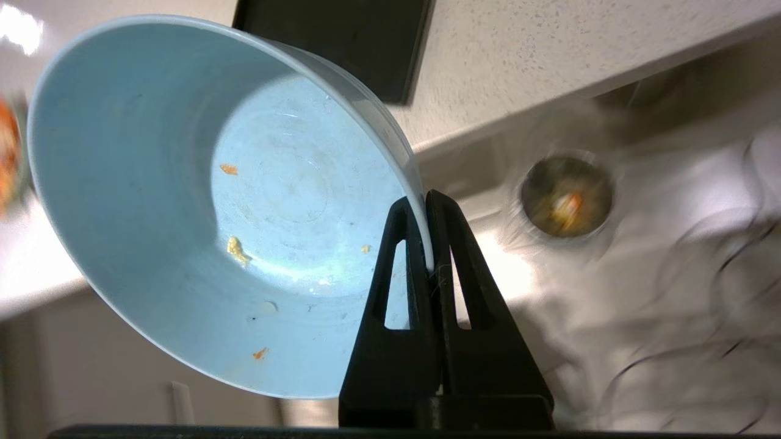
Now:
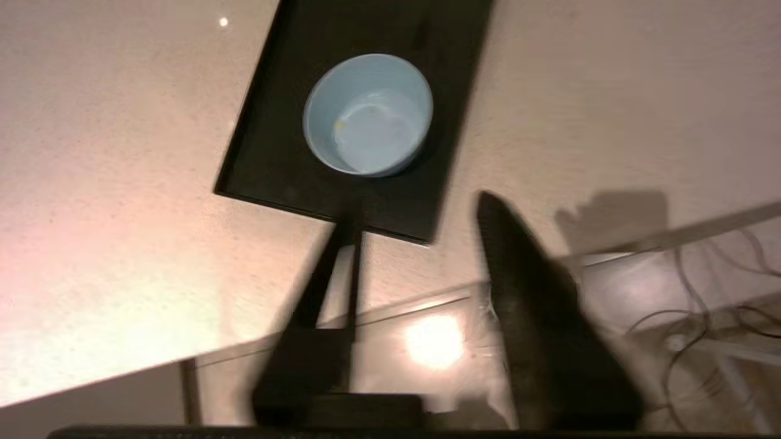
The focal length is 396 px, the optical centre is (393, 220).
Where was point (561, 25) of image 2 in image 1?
out of view
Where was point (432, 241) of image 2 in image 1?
[408, 104]
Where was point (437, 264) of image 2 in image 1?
[413, 127]
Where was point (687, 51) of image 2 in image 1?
out of view
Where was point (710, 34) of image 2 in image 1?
out of view
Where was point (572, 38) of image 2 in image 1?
out of view
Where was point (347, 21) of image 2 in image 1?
out of view
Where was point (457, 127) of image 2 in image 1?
out of view
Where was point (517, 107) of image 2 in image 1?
out of view
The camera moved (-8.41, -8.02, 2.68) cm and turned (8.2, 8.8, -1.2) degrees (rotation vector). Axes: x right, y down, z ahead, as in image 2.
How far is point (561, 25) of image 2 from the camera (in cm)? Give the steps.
Same point in image 1: out of view, so can't triangulate
Depth ≈ 40.3 cm
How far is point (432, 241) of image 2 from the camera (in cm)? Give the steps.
Same point in image 1: (408, 104)
Lens distortion: small
Without the rotation = (408, 104) rotated by (-8.2, -8.8, 1.2) degrees = (349, 163)
Parallax in x = 349 − 432 = -83 px
Pixels from centre = 349 − 393 = -44 px
Depth = (focal length × move right − pixels from centre × move ahead) / parallax = (396 × (-8.41) − (-44) × 2.68) / (-83) = (-3330.36 − (-117.92)) / (-83) = -3212.44 / (-83) = 38.7 cm
